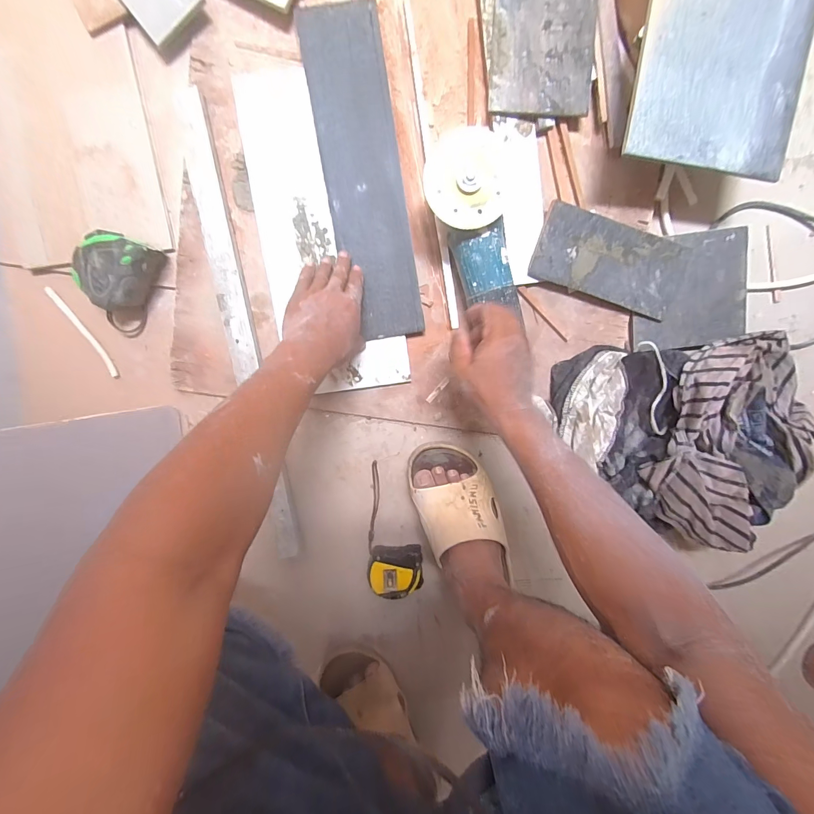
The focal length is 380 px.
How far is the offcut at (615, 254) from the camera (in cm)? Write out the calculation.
Edges: (538, 237), (672, 282)
Actual span ≈ 18.6 cm
Apparent span = √((672 − 538)² + (282 − 237)²) = 141 px
Distance from the camera = focal length × actual span / apparent span = 380 × 18.6 / 141 = 50.1 cm
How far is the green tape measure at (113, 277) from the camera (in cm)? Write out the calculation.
Edges: (144, 243), (115, 329)
Actual span ≈ 11.2 cm
Apparent span = √((144 − 115)² + (329 − 243)²) = 91 px
Distance from the camera = focal length × actual span / apparent span = 380 × 11.2 / 91 = 46.8 cm
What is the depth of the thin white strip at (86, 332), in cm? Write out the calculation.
Edges: (47, 286), (119, 377)
Actual span ≈ 15.3 cm
Apparent span = √((119 − 47)² + (377 − 286)²) = 116 px
Distance from the camera = focal length × actual span / apparent span = 380 × 15.3 / 116 = 50.1 cm
